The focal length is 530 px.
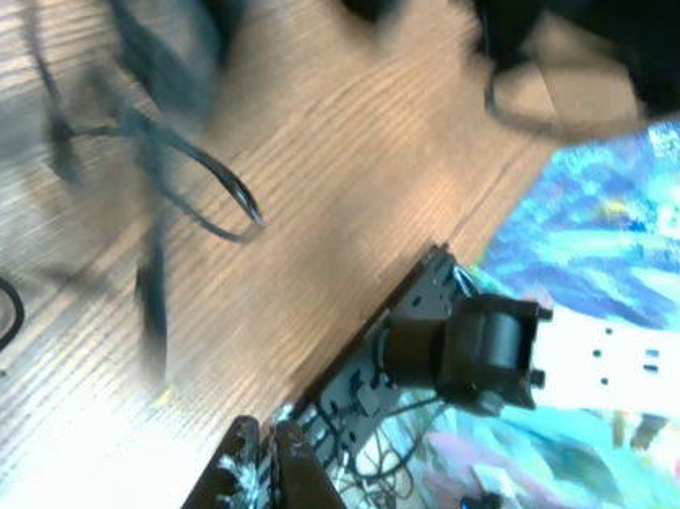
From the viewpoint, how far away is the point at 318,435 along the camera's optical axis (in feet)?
1.464

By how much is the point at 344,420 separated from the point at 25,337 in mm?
266

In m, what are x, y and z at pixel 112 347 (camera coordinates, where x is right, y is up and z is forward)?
(-0.158, -0.065, 0.349)

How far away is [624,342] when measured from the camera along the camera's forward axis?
1.204ft

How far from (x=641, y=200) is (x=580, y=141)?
0.134m

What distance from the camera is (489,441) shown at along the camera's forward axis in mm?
1464

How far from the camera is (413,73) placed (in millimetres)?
617

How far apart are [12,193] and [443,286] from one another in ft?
1.380

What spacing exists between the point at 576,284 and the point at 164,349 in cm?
85.9

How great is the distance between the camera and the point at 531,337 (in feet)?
1.279

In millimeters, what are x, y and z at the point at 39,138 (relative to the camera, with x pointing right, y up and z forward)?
(-199, 77, 327)

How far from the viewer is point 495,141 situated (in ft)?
2.383

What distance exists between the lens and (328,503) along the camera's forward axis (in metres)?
0.063

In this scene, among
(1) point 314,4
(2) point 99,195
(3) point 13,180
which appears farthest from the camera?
(1) point 314,4

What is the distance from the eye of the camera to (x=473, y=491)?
1620 millimetres

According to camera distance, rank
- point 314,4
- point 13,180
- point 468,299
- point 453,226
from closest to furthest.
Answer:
point 13,180 → point 468,299 → point 314,4 → point 453,226

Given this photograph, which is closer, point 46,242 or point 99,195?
point 46,242

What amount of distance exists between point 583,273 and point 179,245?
83.0cm

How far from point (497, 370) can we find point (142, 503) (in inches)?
10.47

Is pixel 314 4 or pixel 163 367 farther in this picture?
pixel 314 4

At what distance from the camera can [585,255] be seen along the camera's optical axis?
99.2 centimetres

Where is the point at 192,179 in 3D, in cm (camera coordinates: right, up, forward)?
(-11.7, 6.0, 40.5)

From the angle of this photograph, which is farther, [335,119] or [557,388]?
[335,119]
